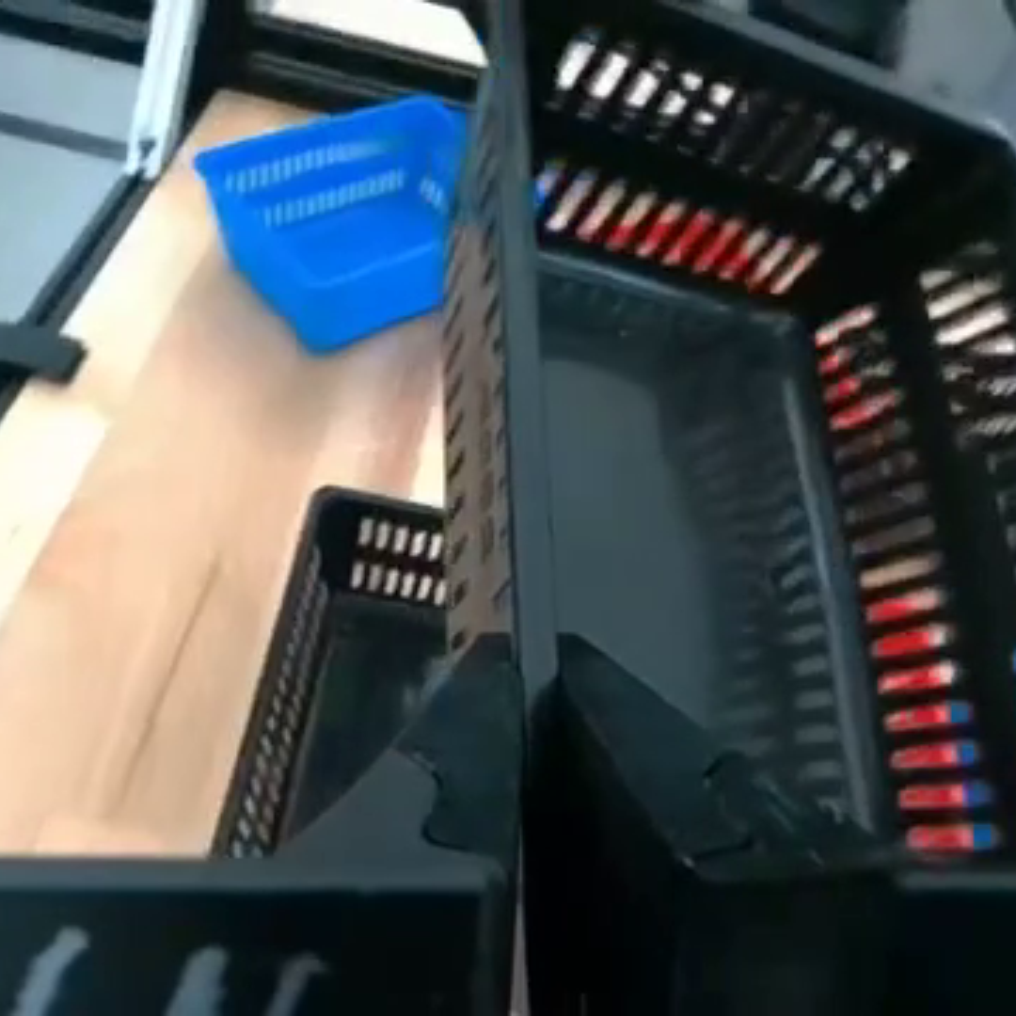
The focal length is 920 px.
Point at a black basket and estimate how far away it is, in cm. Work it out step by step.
Location: (718, 187)
Edges: (838, 57), (838, 800)
Span in the image = 800 - 57 = 743 px
Actual span ~ 13.5 cm
Distance = focal length * actual span / span in the image = 920 * 13.5 / 743 = 16.7 cm
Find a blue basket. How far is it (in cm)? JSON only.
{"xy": [328, 187], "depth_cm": 50.5}
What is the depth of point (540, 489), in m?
0.107
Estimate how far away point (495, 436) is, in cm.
11.6
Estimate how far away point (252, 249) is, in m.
0.447
